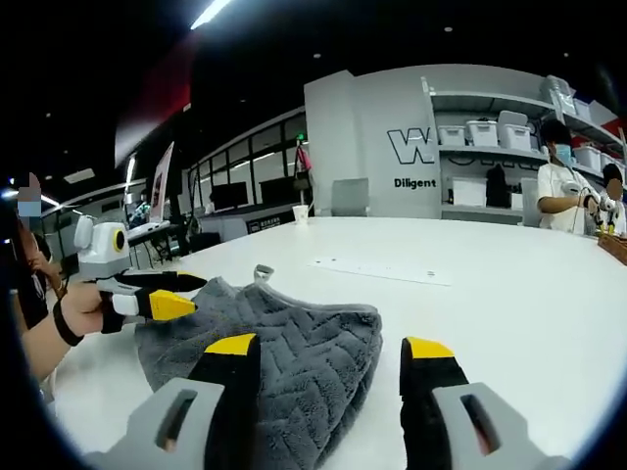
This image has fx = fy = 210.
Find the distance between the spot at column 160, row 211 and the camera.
Roughly 47.1 centimeters.
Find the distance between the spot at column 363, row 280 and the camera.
Roughly 33.9 centimeters.
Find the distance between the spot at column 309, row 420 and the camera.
Roughly 7.6 centimeters.
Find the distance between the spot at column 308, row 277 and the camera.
Roughly 37.2 centimeters.
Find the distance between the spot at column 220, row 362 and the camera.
Roughly 6.9 centimeters.
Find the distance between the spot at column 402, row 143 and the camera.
Roughly 219.7 centimeters.
